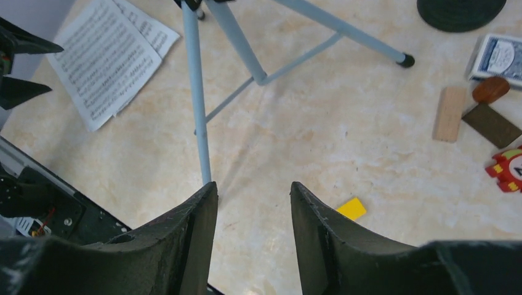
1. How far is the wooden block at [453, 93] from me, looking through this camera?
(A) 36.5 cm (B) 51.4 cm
(A) 36.5 cm
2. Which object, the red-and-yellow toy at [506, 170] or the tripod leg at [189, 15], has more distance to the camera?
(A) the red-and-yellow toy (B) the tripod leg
(A) the red-and-yellow toy
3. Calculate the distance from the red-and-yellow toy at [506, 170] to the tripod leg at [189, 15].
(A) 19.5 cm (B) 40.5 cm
(B) 40.5 cm
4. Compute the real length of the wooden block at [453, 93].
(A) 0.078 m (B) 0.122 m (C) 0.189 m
(A) 0.078 m
